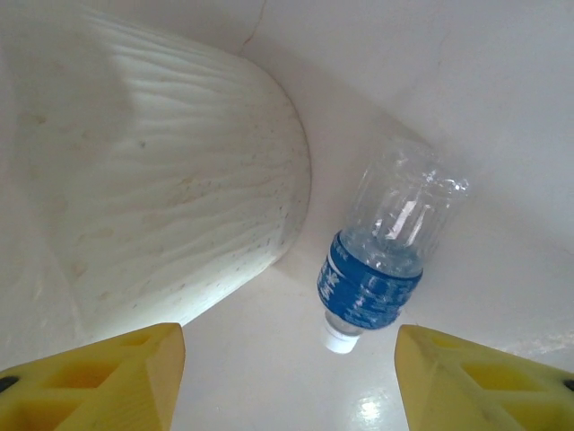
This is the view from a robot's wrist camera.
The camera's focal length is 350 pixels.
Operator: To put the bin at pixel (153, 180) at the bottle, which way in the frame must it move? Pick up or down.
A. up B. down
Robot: B
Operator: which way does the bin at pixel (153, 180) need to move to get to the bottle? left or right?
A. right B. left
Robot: A
